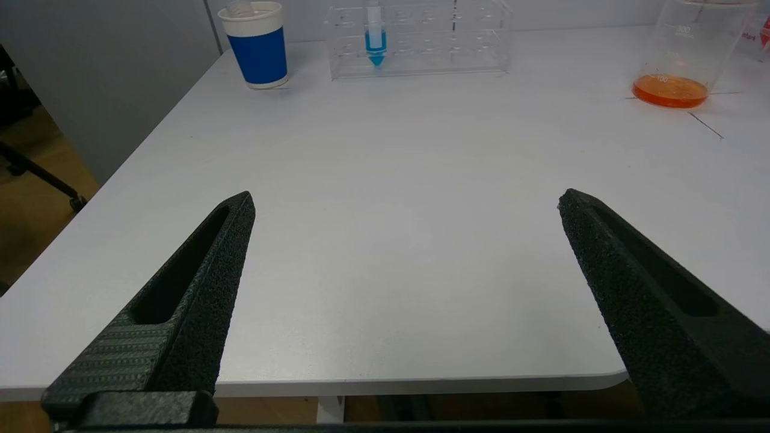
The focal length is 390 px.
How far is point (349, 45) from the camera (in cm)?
55.7
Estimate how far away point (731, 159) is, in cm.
34.8
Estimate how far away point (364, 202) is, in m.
0.329
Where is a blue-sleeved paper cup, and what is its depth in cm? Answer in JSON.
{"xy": [255, 32], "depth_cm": 46.4}
